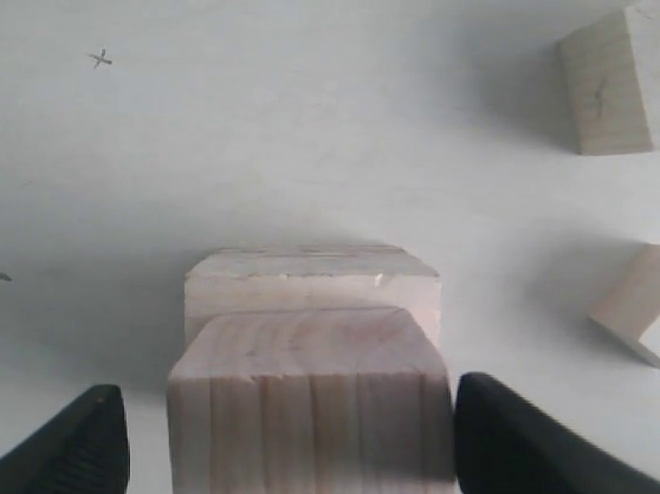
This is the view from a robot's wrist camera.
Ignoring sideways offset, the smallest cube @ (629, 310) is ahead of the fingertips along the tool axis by 10.8 centimeters.
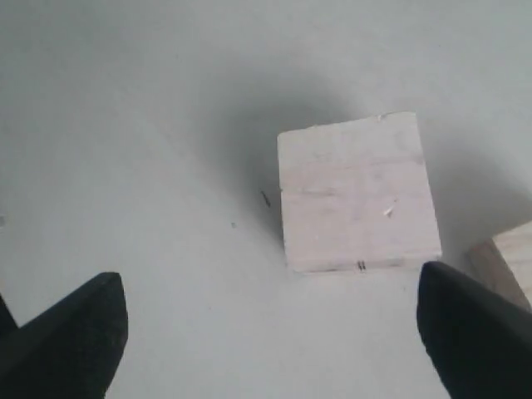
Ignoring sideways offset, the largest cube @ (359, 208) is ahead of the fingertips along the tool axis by 10.1 centimeters.
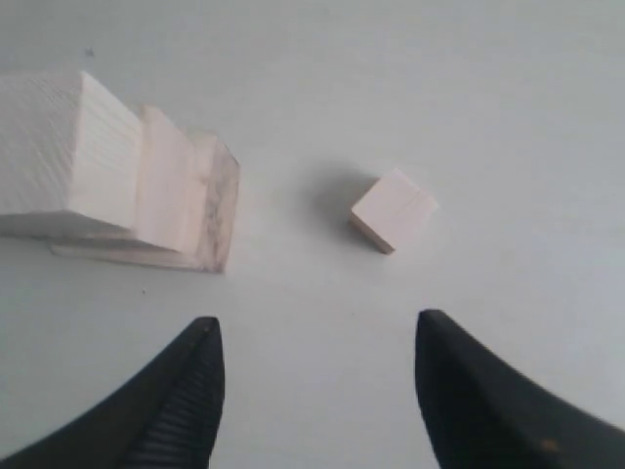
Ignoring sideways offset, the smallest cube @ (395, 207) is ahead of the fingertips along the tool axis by 17.9 centimeters.
